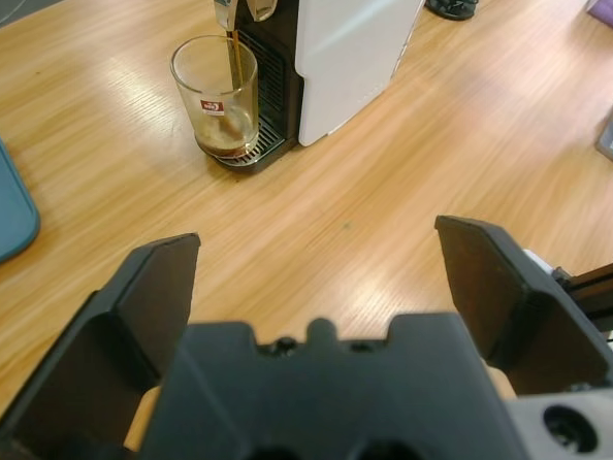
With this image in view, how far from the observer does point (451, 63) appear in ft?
1.66

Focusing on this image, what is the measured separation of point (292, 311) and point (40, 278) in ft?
0.77

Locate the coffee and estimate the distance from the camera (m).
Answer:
[224,143], 0.316 m

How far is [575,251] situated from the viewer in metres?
0.37

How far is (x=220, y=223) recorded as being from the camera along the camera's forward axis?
0.33 metres

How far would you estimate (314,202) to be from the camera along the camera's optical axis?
35.6 centimetres

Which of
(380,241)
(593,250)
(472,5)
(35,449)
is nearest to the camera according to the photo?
(35,449)

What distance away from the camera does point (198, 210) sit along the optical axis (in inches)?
13.14

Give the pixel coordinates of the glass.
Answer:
(216, 97)

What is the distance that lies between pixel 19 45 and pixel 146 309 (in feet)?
1.74

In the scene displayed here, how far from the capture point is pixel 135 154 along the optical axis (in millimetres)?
355

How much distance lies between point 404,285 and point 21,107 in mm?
480

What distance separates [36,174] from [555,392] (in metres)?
0.44

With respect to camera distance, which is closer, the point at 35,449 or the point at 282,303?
the point at 35,449

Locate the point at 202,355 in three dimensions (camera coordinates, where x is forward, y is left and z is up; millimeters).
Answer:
(50, 18, -21)

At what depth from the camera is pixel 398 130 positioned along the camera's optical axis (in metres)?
0.42

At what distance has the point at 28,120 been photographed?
35.8 centimetres

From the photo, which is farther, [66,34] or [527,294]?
[66,34]

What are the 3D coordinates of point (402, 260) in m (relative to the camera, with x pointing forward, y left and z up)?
(0.336, -0.107, -0.034)
